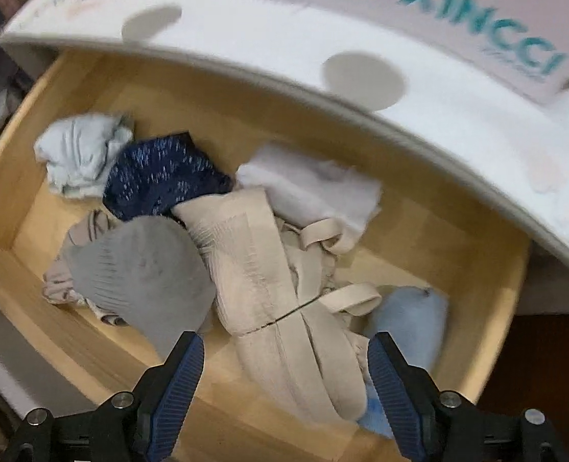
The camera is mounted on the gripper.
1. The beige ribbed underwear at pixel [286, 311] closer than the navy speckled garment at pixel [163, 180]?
yes
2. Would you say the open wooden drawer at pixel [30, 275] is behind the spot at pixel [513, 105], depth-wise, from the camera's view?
yes
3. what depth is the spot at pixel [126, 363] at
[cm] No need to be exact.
20 cm
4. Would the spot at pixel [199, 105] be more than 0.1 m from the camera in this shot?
yes
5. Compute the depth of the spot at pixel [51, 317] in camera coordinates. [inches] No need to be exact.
7 in
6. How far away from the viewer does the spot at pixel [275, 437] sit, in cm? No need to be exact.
20 cm
